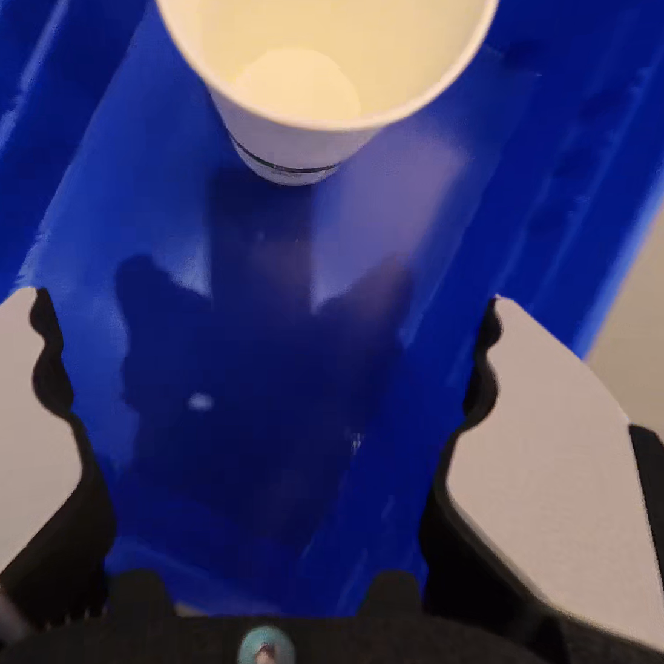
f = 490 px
In this picture, how far from the camera is the spot at pixel (62, 155) (millimeters)? No need to be exact. Spell it out. -> two hundred four millimetres
In this picture, how far from the camera is the spot at pixel (256, 149) (millimeters)? No need to be exact. Spell it out. -> one hundred seventy-two millimetres
In this picture, how far from the camera is the spot at pixel (541, 13) (millimeters)? No need to be exact. Spell it out. -> two hundred thirteen millimetres
